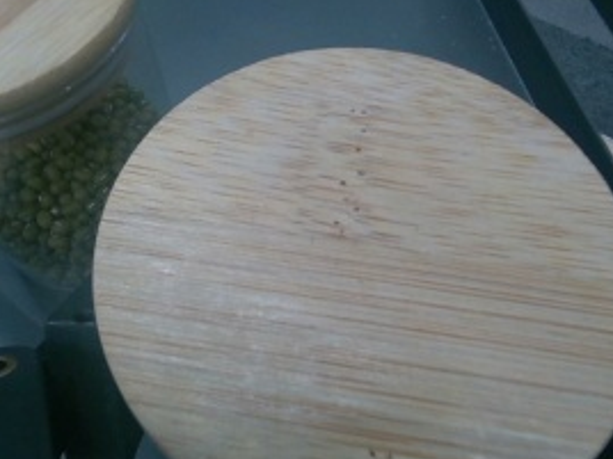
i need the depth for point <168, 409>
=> About 0.051 metres.
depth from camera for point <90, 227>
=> About 0.122 metres.
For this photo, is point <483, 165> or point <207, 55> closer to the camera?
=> Point <483, 165>.
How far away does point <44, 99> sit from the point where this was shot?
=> About 0.085 metres.
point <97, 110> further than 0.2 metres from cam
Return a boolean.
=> False
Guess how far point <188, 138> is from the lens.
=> About 0.061 metres.
